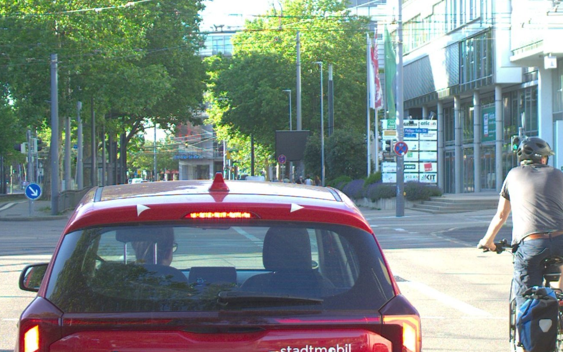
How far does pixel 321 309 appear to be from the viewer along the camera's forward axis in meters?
5.14

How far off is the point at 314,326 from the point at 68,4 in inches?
2270

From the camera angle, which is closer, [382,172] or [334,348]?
[334,348]

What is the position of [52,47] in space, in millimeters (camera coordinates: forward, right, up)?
(62409, -9706, 5403)

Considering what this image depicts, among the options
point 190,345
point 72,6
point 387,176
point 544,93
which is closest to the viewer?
point 190,345

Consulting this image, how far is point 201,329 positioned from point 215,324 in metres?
0.05

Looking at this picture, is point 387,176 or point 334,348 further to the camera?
point 387,176

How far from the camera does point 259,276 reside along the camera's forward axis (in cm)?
523

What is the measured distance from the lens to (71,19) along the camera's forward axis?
2439 inches

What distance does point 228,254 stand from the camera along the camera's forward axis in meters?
5.26

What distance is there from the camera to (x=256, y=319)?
5.12m

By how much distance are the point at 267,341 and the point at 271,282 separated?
0.22 metres

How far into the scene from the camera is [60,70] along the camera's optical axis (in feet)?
213

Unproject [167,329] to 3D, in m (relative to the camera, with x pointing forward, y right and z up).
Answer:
(5.11, -0.39, -0.53)

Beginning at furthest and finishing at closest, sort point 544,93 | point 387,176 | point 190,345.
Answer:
point 544,93 → point 387,176 → point 190,345

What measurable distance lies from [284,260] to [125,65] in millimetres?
60983

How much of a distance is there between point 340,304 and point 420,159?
6369cm

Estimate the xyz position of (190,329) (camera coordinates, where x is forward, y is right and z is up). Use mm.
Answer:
(5127, -319, -531)

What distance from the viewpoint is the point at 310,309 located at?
16.9 ft

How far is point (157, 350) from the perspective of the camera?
5.13 metres

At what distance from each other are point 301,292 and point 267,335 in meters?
0.19

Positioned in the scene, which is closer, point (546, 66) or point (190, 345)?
point (190, 345)

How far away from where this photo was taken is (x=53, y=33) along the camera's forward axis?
65.3 m
